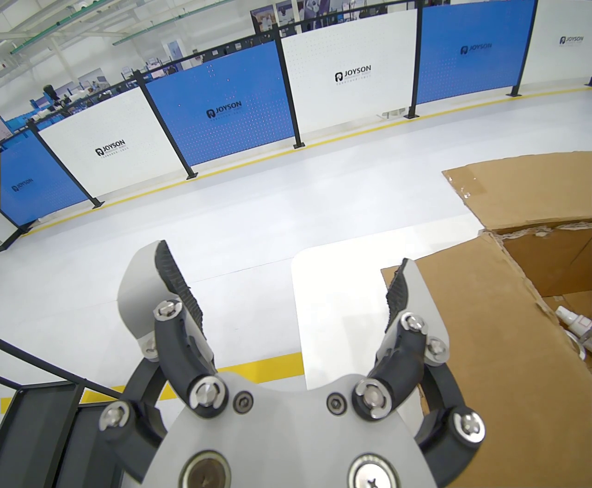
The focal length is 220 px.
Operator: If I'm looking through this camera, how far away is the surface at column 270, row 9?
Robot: 12.0 feet.
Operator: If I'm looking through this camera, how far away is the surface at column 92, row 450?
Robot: 2.7 feet.
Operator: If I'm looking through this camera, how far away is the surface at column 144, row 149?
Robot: 8.5 feet.
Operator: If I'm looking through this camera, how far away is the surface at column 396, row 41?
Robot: 7.0 feet.
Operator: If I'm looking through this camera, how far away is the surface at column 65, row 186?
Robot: 8.9 feet.
